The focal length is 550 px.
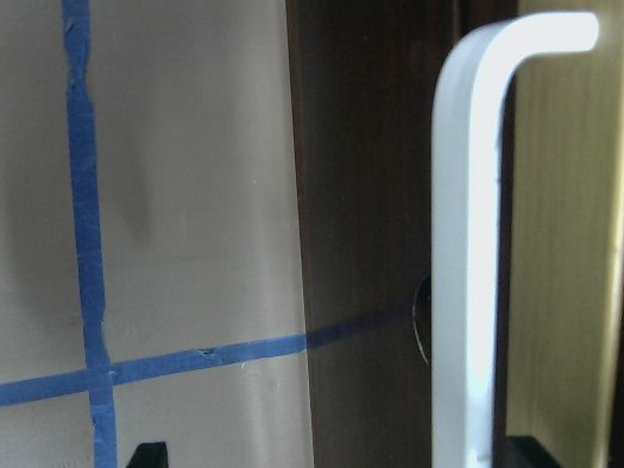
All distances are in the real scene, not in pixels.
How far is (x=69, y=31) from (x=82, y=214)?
0.07 metres

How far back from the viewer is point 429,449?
0.640ft

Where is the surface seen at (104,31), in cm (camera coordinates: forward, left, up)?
(22.7, 8.6, 8.4)

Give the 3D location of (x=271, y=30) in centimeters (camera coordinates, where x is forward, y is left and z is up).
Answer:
(25.8, 1.9, 9.4)

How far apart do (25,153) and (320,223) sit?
12.7 centimetres

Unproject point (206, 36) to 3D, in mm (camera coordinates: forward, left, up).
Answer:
(245, 47, 87)

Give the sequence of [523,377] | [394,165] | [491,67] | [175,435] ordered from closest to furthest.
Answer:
[491,67]
[523,377]
[394,165]
[175,435]

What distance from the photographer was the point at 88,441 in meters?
0.25

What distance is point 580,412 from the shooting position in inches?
5.26

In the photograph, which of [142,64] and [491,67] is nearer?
[491,67]

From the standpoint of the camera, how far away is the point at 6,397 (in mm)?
230

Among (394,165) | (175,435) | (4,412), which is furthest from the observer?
(175,435)

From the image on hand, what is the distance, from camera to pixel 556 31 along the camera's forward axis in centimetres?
12.0

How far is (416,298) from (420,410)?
0.04 m

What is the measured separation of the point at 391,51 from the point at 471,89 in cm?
7.6

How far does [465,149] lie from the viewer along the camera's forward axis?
0.406 ft

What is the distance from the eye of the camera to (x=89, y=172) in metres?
0.23

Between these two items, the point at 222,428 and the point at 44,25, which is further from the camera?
the point at 222,428

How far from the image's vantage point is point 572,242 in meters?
0.13

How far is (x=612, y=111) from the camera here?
117mm

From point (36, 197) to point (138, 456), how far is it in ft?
0.45

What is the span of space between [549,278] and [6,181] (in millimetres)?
202
